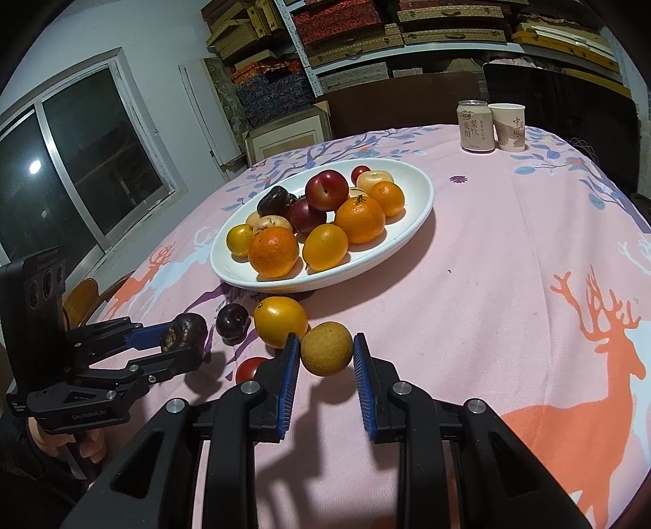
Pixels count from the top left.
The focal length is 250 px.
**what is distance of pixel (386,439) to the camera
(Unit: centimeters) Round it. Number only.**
7

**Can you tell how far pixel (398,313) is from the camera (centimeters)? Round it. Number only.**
17

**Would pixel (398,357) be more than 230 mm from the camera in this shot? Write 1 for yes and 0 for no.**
0

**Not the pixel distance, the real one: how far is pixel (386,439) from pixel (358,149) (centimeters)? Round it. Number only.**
54

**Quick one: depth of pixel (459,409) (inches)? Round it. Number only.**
3

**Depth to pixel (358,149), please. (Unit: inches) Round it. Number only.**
19

